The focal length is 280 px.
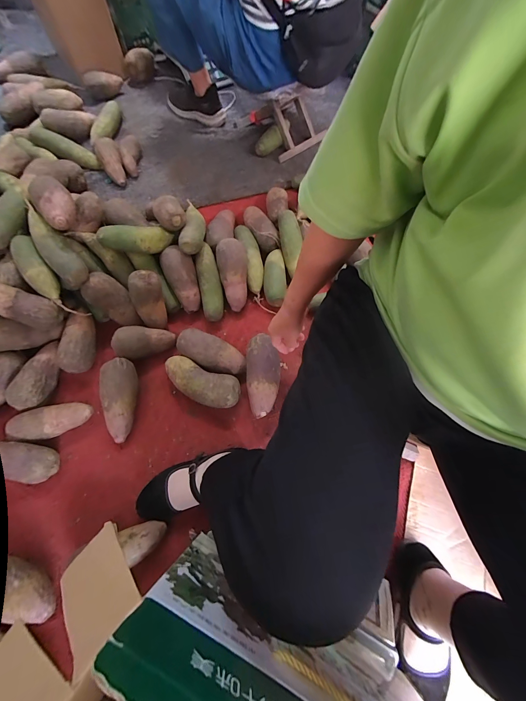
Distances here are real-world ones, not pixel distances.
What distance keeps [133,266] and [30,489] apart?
0.543 m

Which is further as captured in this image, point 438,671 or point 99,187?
point 99,187

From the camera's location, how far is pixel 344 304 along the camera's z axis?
0.354 m

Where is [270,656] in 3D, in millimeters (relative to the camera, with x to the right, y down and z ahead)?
(5, 246, 217)

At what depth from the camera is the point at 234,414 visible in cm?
63.5

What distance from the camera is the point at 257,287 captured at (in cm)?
75.0

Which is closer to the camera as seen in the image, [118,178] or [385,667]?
[385,667]

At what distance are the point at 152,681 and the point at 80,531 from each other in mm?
522

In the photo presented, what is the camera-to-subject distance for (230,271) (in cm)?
69.7

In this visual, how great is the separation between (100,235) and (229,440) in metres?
0.554

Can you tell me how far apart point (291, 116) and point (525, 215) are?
51.41 inches

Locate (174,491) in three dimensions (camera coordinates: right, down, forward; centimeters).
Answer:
(-17.0, 27.0, 52.4)

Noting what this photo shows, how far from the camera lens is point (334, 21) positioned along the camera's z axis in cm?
71.2

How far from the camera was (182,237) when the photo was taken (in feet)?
2.138

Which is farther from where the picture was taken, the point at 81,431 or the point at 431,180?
the point at 81,431

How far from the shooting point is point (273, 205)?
84.3cm

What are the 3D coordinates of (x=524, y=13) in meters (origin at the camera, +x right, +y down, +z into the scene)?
(0.105, -0.135, 0.117)

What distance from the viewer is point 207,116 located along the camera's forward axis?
103.9cm

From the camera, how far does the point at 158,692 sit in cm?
13.7

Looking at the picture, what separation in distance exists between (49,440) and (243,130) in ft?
3.866

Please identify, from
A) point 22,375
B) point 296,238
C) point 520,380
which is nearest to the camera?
point 520,380

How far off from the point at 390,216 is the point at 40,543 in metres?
0.787

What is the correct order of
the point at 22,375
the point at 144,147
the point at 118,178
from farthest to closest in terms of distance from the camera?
the point at 144,147
the point at 118,178
the point at 22,375
